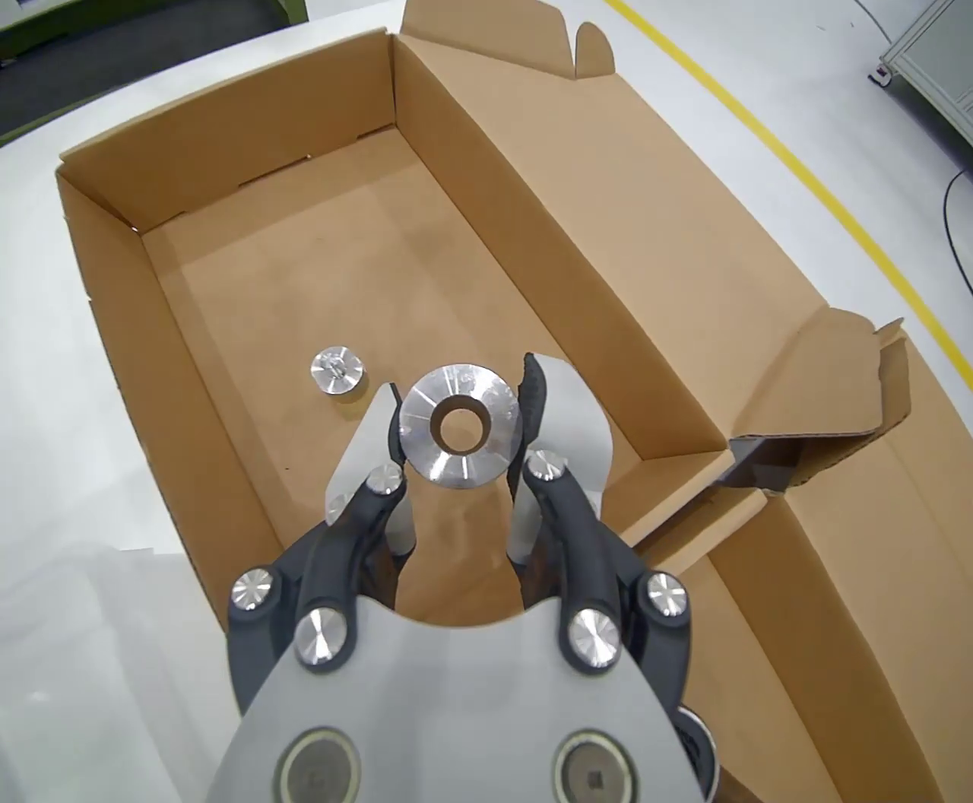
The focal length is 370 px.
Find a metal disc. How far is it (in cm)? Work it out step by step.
Position in the image: (464, 385)
Endpoints: (460, 363), (460, 488)
Apparent size = 488 - 363 = 125 px
Real size: about 3.9 cm
Distance = focal length * real size / apparent size = 370 * 3.9 / 125 = 11.5 cm
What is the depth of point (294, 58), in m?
0.21
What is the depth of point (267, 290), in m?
0.24
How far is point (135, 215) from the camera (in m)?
0.23
